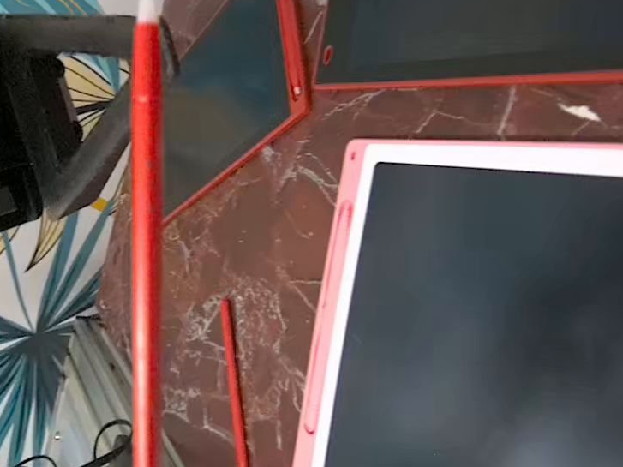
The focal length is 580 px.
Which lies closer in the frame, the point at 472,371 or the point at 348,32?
the point at 472,371

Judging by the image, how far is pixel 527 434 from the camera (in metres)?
0.256

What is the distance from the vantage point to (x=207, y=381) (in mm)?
443

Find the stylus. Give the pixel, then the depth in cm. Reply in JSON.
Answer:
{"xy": [146, 254], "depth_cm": 8.0}

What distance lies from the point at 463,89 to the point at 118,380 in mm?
445

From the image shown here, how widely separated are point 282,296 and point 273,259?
0.026m

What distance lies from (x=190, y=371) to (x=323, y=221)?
0.182m

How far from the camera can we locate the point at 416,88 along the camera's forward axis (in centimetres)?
32.0

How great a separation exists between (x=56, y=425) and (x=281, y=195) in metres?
0.482

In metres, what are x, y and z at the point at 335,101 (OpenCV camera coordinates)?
(0.012, -0.076, 0.368)

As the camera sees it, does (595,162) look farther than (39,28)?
Yes

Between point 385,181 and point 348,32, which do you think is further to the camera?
point 348,32

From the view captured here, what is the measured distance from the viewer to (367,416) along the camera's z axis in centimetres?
31.7

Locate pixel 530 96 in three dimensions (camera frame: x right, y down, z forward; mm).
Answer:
(86, -55, 274)

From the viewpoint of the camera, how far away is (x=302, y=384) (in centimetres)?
36.1

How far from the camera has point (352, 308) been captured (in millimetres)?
332

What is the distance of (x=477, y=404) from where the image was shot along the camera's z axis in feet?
0.896

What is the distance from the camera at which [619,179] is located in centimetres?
24.2
